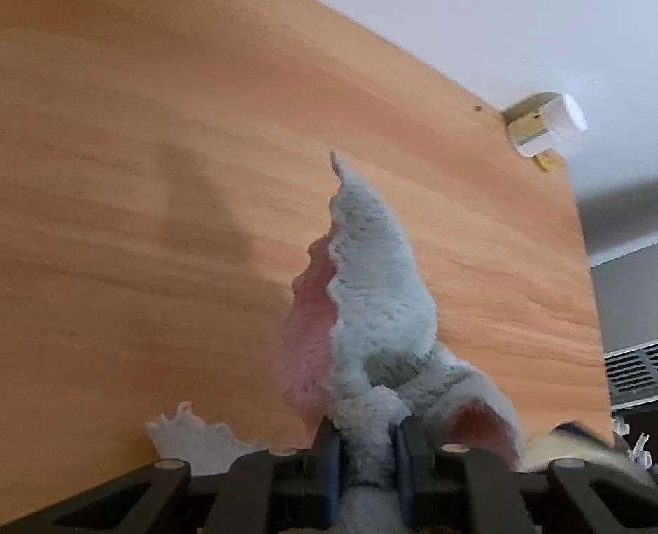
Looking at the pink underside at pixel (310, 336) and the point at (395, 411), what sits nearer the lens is the point at (395, 411).
